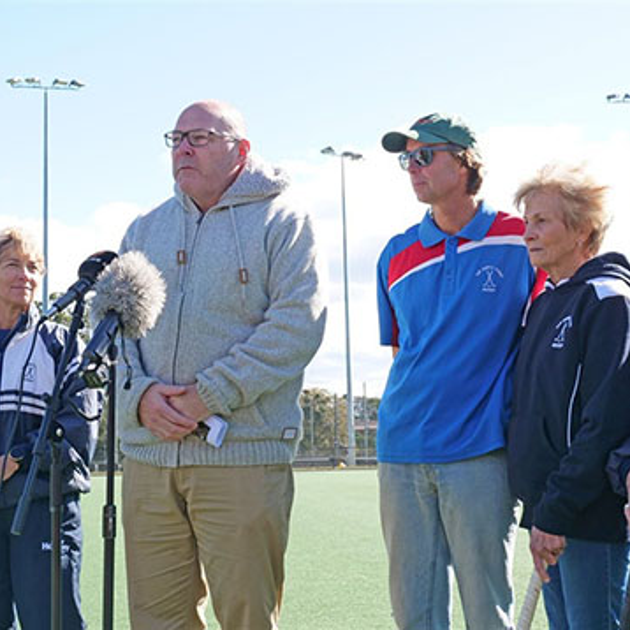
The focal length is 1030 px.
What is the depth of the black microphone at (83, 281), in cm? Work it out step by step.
Edge pixels: (106, 249), (52, 319)
Actual size parallel to the image plane ≈ 27.5 cm
Size in pixels = √((106 - 52)² + (319 - 249)²) = 88 px
Distance from the camera = focal length · actual size / size in pixels = 1030 · 27.5 / 88 = 321.9 cm
